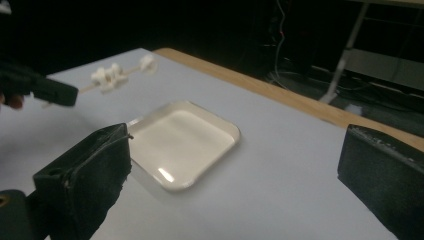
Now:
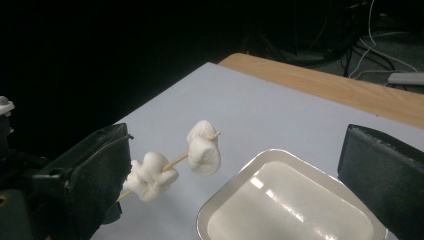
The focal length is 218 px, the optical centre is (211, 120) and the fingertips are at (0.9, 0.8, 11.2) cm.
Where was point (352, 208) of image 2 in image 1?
[228, 136]
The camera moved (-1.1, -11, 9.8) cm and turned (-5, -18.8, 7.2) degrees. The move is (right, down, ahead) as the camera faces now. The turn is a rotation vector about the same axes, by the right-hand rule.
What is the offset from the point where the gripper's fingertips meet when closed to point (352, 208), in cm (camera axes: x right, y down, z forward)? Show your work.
Match in image 1: (228, 136)
Lens distortion: small
Without the rotation = (228, 136) rotated by (5, 18.8, -7.2) degrees = (305, 110)
Shift in y = 110 − 208 = -98 px
Pixels from centre = 110 − 120 = -10 px
Depth = (focal length × move down − pixels from centre × move ahead) / shift = (218 × (-11) − (-10) × 9.8) / (-98) = (-2398 − (-98)) / (-98) = -2300 / (-98) = 23.5 cm
Right of the camera ≈ 15.4 cm
Down from the camera ≈ 9.6 cm
Offset = (right, down, depth) − fingertips = (15.4, 9.6, 23.5) − (0.9, 0.8, 11.2) = (14.5, 8.8, 12.3) cm
If I closed now, would that point be between the fingertips? no
